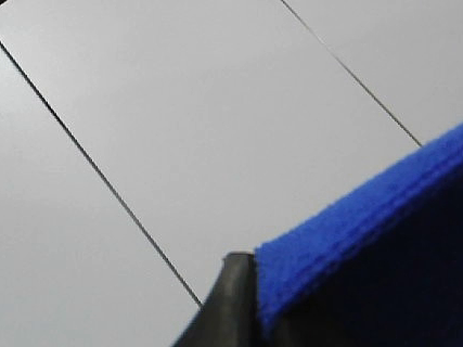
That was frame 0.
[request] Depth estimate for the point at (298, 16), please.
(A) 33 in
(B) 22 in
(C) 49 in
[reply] A
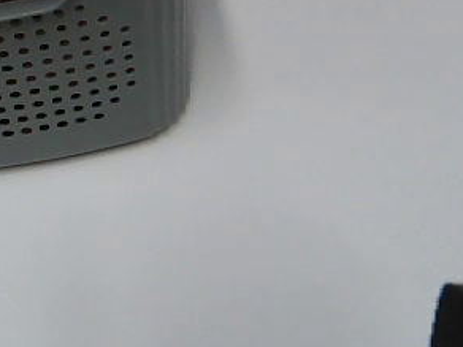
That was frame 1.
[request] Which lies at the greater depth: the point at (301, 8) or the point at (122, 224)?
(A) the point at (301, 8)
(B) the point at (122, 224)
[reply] A
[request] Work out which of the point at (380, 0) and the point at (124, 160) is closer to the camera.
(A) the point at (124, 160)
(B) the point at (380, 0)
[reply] A
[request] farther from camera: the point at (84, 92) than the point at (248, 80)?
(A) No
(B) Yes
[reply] A
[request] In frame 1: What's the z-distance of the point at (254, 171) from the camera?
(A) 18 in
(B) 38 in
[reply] A
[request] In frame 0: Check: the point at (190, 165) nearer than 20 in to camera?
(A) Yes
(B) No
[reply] B
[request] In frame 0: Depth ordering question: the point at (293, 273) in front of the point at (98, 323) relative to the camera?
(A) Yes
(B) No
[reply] A
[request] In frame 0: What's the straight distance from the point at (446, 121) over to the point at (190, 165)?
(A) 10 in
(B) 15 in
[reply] B
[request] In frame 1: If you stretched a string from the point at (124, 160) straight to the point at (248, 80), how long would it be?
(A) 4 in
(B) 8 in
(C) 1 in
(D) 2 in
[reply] A
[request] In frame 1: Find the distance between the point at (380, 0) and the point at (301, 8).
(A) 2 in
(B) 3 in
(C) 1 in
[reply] A
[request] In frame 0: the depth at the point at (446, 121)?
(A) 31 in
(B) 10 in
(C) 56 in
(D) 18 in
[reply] A
